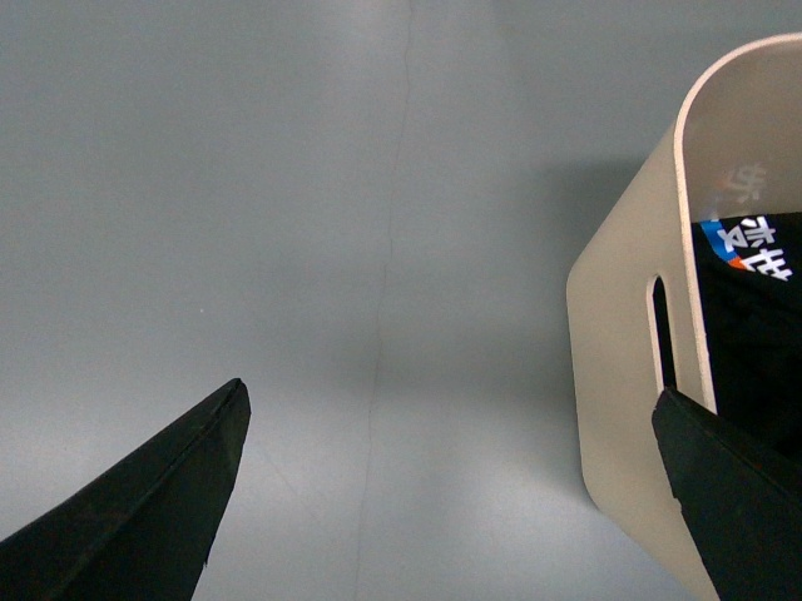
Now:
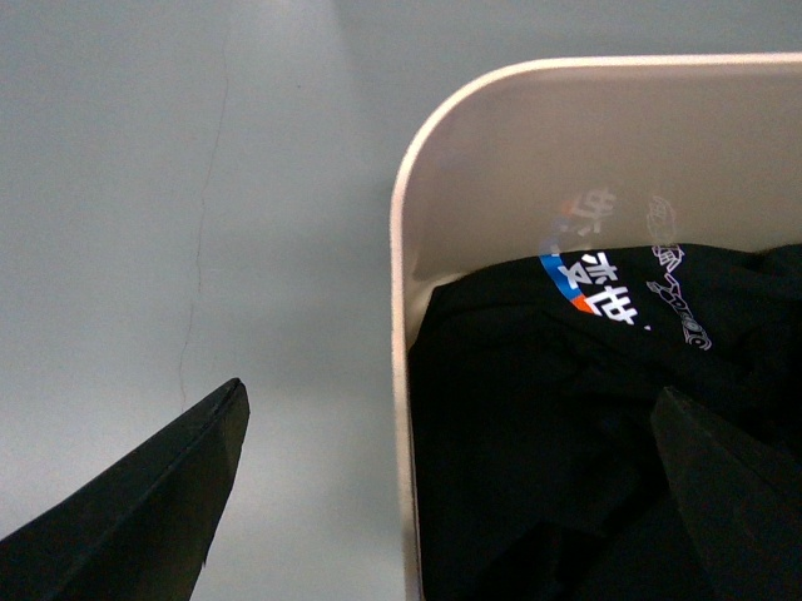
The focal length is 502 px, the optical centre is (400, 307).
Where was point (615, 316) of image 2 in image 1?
[772, 275]
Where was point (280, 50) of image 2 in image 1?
[454, 60]
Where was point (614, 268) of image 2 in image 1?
[773, 230]
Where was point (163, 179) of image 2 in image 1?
[365, 168]
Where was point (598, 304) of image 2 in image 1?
[754, 265]
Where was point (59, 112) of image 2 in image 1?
[282, 116]
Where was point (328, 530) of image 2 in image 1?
[511, 454]
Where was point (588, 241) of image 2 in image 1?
[747, 207]
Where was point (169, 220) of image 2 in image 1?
[371, 201]
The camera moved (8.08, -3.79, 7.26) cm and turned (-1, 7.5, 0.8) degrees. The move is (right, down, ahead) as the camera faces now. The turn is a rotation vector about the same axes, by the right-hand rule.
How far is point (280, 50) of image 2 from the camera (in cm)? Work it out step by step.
Same point in image 1: (454, 60)
Lens distortion: small
With the camera's turn undone = (454, 60) rotated by (1, -7.5, -0.8) degrees = (385, 50)
Shift in x = 385 − 280 = 105 px
Pixels from centre = 385 − 400 = -15 px
Depth = (focal length × move right − pixels from centre × move ahead) ÷ shift = (502 × 8.08 − (-15) × 7.26) ÷ 105 = (4056.16 − (-108.9)) ÷ 105 = 4165.06 ÷ 105 = 39.7 cm
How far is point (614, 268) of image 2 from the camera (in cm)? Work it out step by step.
Same point in image 1: (773, 230)
Lens distortion: small
With the camera's turn undone = (773, 230) rotated by (1, -7.5, -0.8) degrees = (679, 223)
Shift in x = 679 − 614 = 65 px
Pixels from centre = 679 − 400 = 279 px
Depth = (focal length × move right − pixels from centre × move ahead) ÷ shift = (502 × 8.08 − 279 × 7.26) ÷ 65 = (4056.16 − 2025.54) ÷ 65 = 2030.62 ÷ 65 = 31.2 cm
